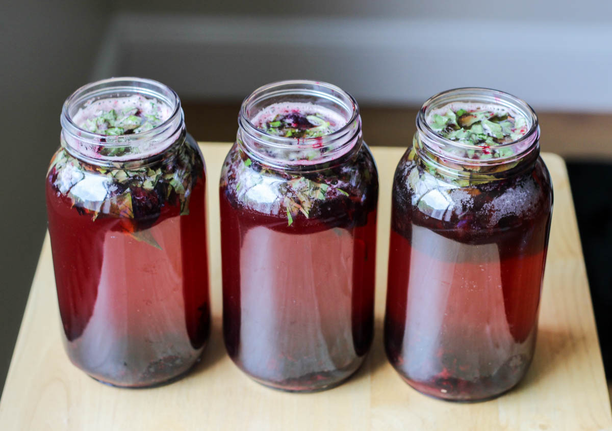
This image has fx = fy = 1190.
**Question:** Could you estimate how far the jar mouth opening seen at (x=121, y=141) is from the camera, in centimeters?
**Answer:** 66.5cm.

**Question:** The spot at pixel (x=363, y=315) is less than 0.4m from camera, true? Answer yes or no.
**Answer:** no

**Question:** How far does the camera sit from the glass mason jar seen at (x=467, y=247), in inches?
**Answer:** Maybe 26.8in.

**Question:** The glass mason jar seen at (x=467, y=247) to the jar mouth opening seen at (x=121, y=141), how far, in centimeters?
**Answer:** They're about 20.5cm apart.

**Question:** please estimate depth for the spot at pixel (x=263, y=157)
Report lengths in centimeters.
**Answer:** Looks like 67.7cm.

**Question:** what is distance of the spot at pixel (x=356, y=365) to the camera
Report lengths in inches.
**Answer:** It's 30.0in away.

